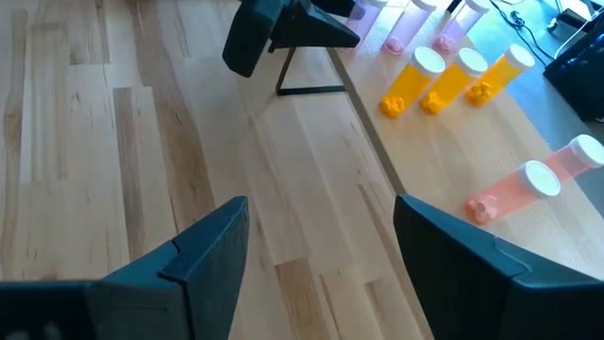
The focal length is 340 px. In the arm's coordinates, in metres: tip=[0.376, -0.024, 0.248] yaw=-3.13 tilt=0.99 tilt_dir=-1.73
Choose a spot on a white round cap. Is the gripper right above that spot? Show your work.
White round cap: at (538, 176)
Where the gripper would land: (235, 325)
Error right in the picture ≈ 0.174 m
Error up in the picture ≈ 0.071 m
Picture right, in the arm's axes = (cos(yaw), sin(yaw)) = (cos(-3.13), sin(-3.13)) = (-1.000, -0.012)
Picture up, in the arm's axes = (-sin(yaw), cos(yaw)) = (0.012, -1.000)
Move = error right · picture right + error up · picture up = 0.174 · (-1.000, -0.012) + 0.071 · (0.012, -1.000) = (-0.173, -0.073) m
New position = tip + move = (0.376, -0.024) + (-0.173, -0.073) = (0.203, -0.097) m
Distance to move = √((-0.173)² + (-0.073)²) = 0.188 m
Lined up (within 0.02 m)? 0.188 ≥ 0.02, so no
